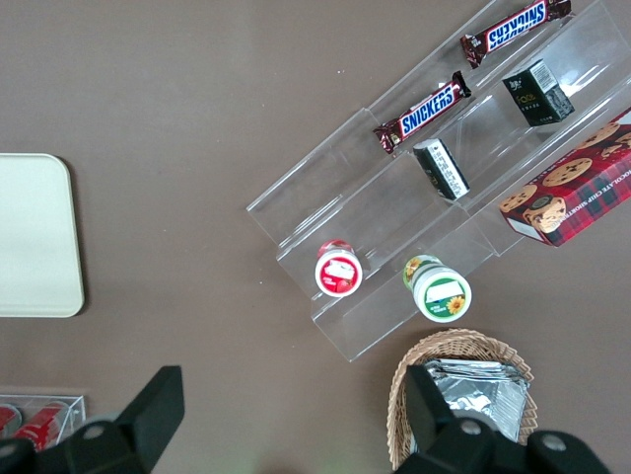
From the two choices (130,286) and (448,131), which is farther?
(130,286)

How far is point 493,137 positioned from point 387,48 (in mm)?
199

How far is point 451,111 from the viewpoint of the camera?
0.540 m

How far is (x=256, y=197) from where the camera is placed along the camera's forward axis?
0.592 m

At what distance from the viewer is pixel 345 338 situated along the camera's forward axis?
1.821ft

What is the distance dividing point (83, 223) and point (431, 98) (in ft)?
1.741

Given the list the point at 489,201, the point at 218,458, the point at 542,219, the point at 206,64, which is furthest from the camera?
the point at 218,458

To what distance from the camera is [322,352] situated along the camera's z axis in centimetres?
64.2

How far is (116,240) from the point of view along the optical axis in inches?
23.78

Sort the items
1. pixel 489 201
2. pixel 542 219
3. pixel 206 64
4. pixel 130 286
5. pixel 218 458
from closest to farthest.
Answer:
1. pixel 542 219
2. pixel 489 201
3. pixel 206 64
4. pixel 130 286
5. pixel 218 458

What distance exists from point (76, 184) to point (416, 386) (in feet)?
2.027

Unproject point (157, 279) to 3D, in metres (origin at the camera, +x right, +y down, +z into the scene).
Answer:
(-0.258, 0.072, 0.617)

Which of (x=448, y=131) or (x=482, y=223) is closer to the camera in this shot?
(x=482, y=223)

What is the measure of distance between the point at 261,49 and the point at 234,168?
0.170 m

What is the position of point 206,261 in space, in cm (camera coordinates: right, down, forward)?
(-18.0, 4.2, 61.1)

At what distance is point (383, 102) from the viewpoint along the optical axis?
0.562 m

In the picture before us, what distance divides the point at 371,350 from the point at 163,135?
463 mm

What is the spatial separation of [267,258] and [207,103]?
0.802ft

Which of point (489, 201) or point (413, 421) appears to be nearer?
point (413, 421)

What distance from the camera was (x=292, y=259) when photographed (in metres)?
0.571

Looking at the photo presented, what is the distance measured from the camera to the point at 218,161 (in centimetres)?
58.1

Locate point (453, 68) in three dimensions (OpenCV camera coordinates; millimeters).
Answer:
(186, -234, 557)

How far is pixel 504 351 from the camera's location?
59.7 cm
